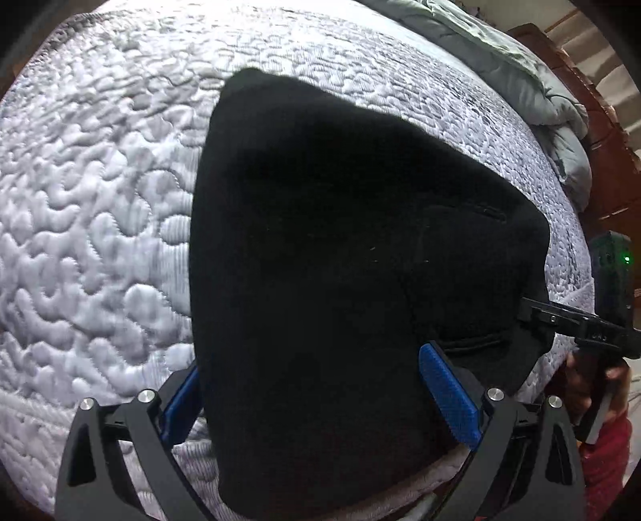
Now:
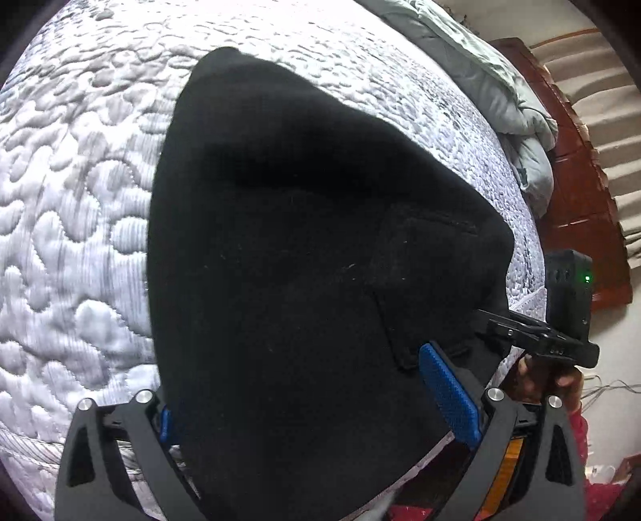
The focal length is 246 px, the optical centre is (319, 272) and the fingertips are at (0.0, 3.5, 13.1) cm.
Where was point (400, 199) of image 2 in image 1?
[427, 193]
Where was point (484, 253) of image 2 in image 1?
[517, 242]
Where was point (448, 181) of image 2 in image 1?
[476, 174]
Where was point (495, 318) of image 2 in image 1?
[537, 305]
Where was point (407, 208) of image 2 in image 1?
[435, 201]
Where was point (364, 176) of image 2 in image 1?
[390, 173]
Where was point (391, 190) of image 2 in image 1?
[418, 185]
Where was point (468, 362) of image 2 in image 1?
[508, 352]
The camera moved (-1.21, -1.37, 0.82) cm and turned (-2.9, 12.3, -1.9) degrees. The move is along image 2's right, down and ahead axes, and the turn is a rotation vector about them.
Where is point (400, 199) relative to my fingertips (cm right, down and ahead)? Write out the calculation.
In image 1: (427, 193)
Lens distortion: too large to triangulate
Estimated depth ~ 13.1 cm
Right of the camera ~ 4.6 cm
Down from the camera ~ -4.2 cm
From the fingertips = (right, down, depth) - fingertips = (4.6, -4.2, 13.1) - (0.0, 3.5, 13.1) = (4.6, -7.7, 0.0) cm
Between the fingers? no
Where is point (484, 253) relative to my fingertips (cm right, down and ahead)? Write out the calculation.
In image 1: (517, 242)
Lens distortion: too large to triangulate
Estimated depth ~ 17.5 cm
Right of the camera ~ 14.0 cm
Down from the camera ~ -1.7 cm
From the fingertips = (right, down, depth) - fingertips = (14.0, -1.7, 17.5) - (0.0, 3.5, 13.1) = (14.0, -5.2, 4.4) cm
Between the fingers? no
